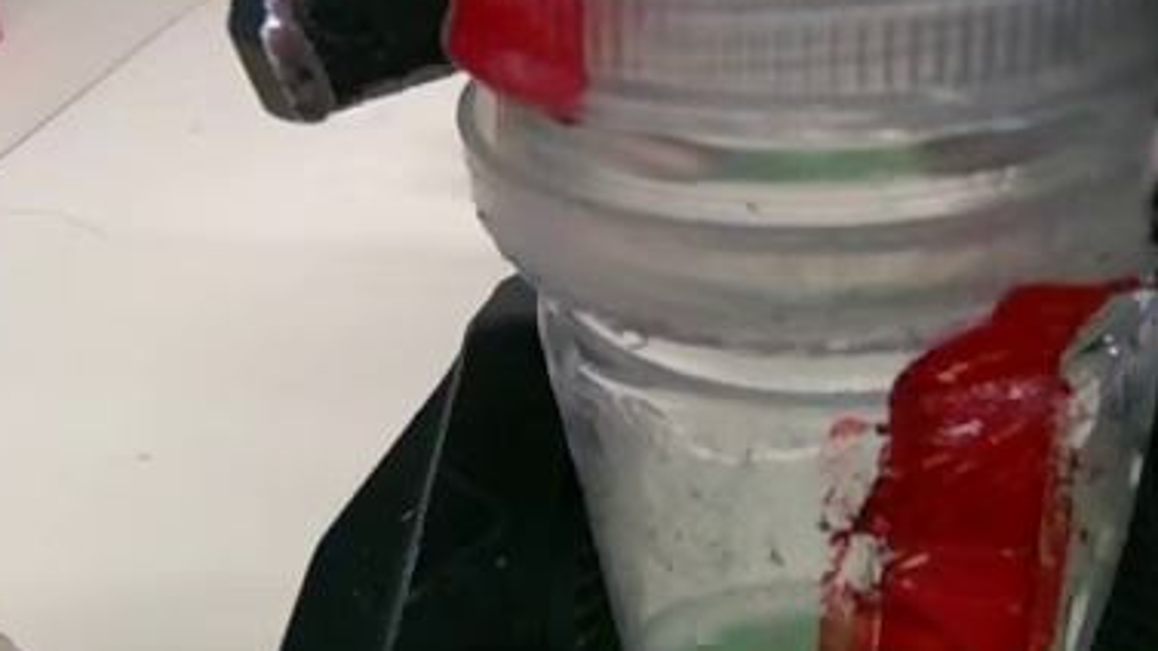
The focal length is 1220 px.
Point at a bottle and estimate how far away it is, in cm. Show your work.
Location: (830, 391)
Edges: (542, 294), (1153, 294)
Size in the image = 1153 - 542 = 611 px
True size: about 3.0 cm
Depth = focal length * true size / size in the image = 1220 * 3.0 / 611 = 6.0 cm
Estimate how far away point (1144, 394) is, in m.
0.061
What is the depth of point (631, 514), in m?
0.062
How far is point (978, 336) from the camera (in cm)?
5.5
